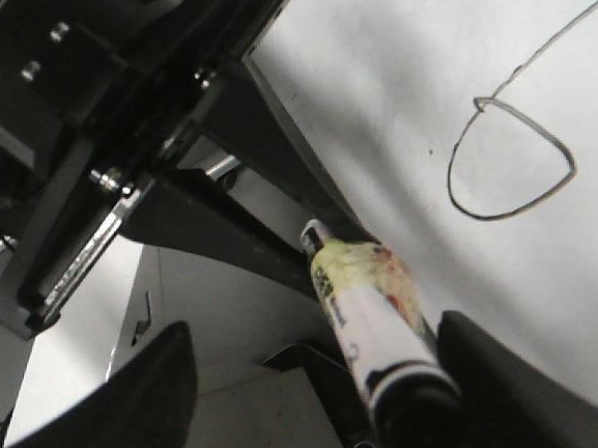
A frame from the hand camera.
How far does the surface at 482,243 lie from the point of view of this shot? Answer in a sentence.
In camera coordinates, the surface at 482,243 has a depth of 23.9cm.
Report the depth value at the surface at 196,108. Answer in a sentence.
From where the picture was taken, the surface at 196,108 is about 14.6cm away.
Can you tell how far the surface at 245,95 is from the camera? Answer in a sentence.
The camera sees the surface at 245,95 at a depth of 14.8cm.
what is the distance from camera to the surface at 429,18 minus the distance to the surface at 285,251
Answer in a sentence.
Relative to the camera, the surface at 429,18 is deeper than the surface at 285,251 by 8.1cm.
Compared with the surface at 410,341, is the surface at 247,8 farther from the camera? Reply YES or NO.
YES
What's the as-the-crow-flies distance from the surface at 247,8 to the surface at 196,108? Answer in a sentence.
The real-world distance between the surface at 247,8 and the surface at 196,108 is approximately 3.7cm.
